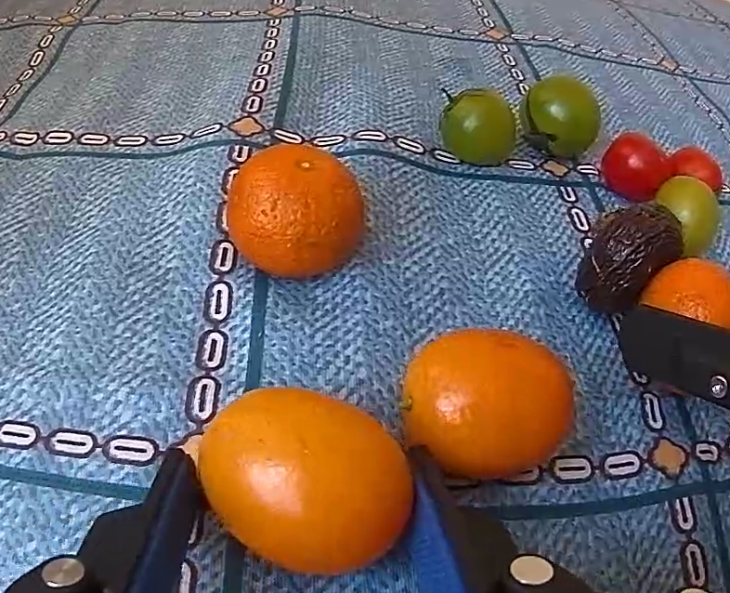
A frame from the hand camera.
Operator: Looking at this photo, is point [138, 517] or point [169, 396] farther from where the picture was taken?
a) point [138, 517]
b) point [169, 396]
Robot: b
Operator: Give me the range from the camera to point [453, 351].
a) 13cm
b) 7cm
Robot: a
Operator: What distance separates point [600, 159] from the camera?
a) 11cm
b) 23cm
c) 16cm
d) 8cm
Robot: b
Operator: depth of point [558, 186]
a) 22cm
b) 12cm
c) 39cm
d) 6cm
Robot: a
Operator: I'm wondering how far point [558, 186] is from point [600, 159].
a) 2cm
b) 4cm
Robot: b
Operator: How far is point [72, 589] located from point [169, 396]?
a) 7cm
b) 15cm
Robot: a
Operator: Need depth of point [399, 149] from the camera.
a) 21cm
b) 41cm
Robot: a
